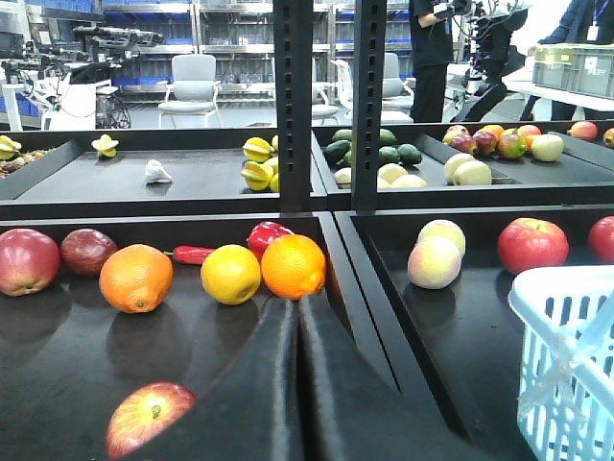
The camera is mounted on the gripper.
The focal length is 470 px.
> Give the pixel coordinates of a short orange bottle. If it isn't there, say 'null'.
null
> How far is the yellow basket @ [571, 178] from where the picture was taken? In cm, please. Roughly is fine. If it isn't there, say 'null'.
null
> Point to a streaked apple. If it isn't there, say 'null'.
[149, 419]
